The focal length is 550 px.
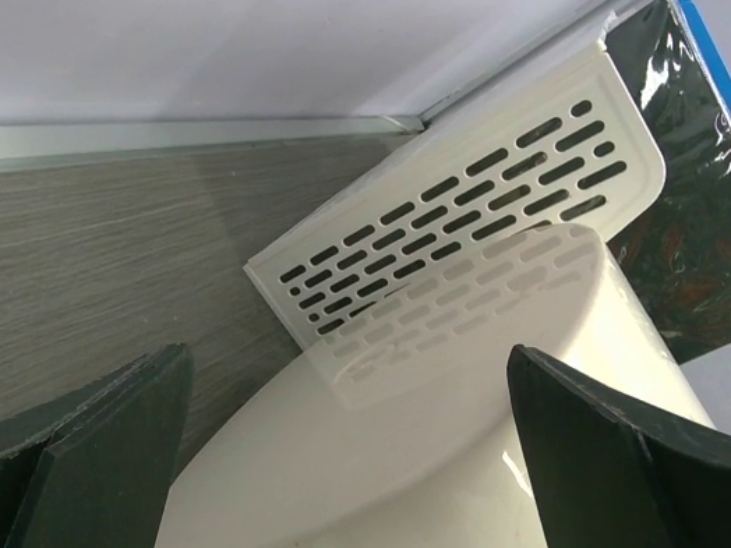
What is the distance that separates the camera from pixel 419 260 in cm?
35.4

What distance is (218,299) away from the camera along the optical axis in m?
0.38

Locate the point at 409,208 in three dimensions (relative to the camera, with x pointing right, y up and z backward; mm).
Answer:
(27, 40, -338)

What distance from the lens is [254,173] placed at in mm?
461

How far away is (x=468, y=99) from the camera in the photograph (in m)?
0.80

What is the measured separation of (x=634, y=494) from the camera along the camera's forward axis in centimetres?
8.1

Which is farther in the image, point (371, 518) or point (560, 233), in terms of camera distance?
point (560, 233)

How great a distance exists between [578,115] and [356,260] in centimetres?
16.2

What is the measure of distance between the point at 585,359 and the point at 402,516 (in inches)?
2.85

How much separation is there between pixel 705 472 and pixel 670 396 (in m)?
0.15

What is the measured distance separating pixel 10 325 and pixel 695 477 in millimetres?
299

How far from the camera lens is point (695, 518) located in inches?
2.61

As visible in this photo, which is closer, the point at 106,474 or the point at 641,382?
the point at 106,474

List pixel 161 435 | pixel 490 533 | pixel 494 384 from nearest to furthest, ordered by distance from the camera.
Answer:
pixel 161 435 → pixel 490 533 → pixel 494 384

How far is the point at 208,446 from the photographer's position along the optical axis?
0.32 metres

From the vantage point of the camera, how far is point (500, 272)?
0.27 m

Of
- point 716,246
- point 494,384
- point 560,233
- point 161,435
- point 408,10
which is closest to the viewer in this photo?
point 161,435

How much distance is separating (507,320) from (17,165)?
0.29 meters

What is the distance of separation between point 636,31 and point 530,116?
0.08m

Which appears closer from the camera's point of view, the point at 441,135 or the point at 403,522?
the point at 403,522

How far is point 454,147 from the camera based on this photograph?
308mm

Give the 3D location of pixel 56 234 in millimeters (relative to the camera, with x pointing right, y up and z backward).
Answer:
(-175, 22, -307)

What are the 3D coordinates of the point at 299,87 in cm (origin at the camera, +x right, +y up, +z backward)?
(-6.0, 17.0, -50.0)
